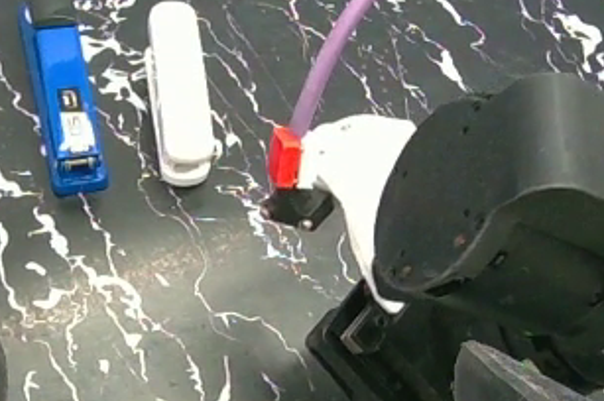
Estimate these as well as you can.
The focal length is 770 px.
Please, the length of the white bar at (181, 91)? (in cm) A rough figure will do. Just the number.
11
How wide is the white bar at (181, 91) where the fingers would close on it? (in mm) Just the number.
33
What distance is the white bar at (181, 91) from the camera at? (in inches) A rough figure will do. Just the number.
17
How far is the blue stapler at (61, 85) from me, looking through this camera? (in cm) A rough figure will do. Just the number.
43
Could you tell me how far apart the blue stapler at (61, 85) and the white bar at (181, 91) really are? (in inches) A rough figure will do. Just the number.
3
